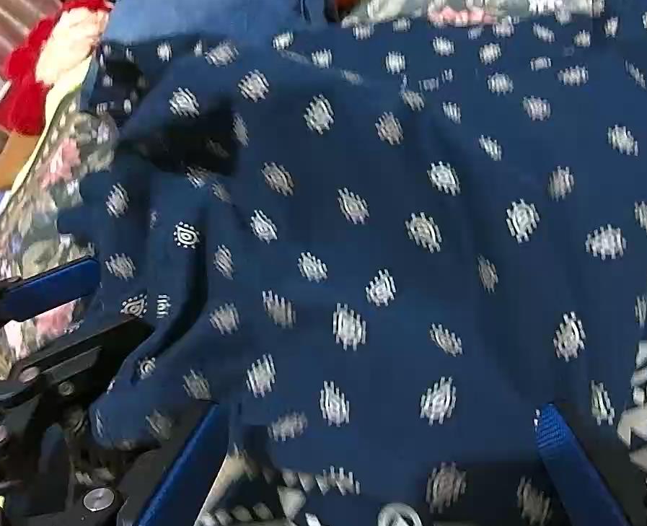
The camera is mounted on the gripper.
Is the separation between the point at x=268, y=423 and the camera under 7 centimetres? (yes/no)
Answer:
No
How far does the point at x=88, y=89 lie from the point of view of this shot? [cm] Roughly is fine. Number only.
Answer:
33
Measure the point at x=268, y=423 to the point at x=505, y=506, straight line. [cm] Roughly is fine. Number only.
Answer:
7
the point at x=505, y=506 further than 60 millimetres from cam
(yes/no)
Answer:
Yes
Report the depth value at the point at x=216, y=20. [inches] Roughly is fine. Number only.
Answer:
11
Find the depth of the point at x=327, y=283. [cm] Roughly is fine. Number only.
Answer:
14
